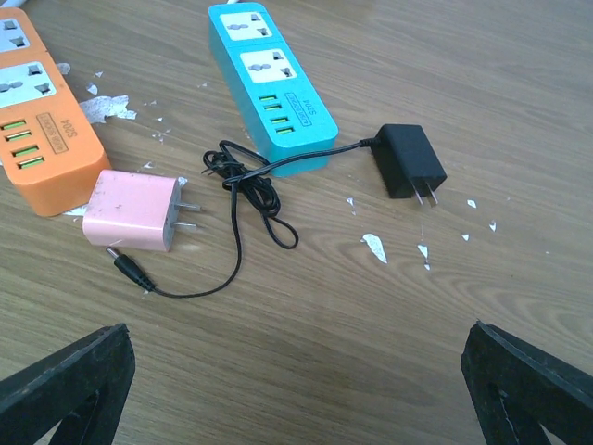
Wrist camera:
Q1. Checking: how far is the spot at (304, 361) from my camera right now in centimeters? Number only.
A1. 19.7

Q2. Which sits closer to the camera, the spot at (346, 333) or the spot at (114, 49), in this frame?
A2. spot at (346, 333)

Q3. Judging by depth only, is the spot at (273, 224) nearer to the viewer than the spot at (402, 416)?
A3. Nope.

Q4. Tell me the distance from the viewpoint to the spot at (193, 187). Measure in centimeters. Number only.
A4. 24.0

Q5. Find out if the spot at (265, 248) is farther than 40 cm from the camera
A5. Nope.

